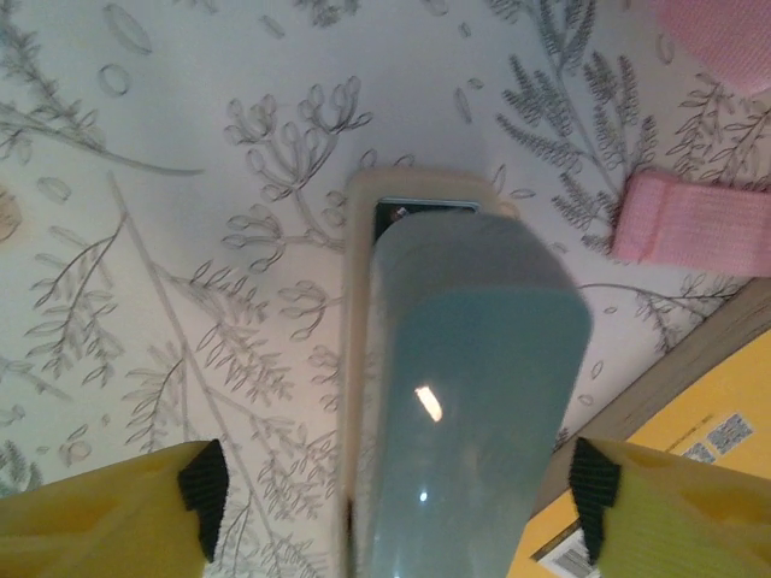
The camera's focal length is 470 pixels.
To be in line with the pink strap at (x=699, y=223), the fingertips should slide 9.2 cm right.
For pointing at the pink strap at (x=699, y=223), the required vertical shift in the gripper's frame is up.
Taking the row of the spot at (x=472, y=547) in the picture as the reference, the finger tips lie above it.
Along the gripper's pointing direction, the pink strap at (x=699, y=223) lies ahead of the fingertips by 6.7 cm.
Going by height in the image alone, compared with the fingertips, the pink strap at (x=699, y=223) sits higher.
